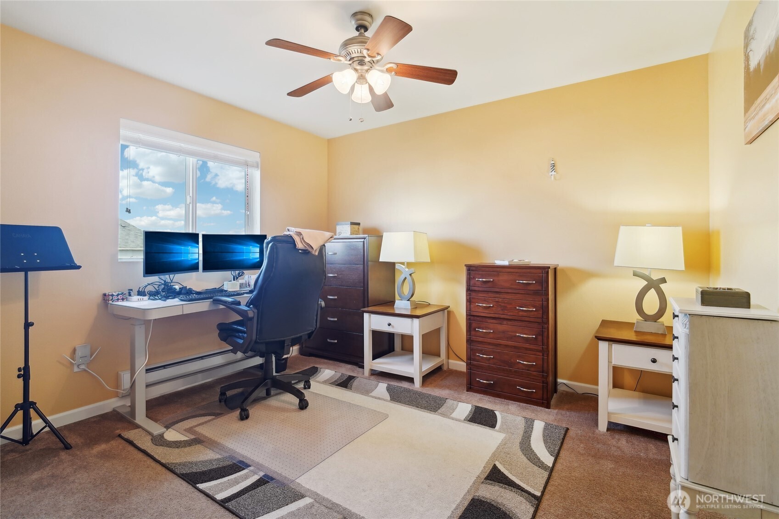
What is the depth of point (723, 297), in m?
1.305
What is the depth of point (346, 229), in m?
3.587
